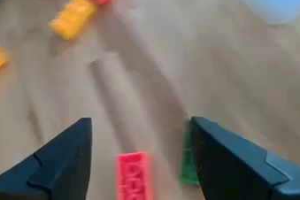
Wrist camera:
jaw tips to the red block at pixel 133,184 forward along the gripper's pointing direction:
14.7 cm
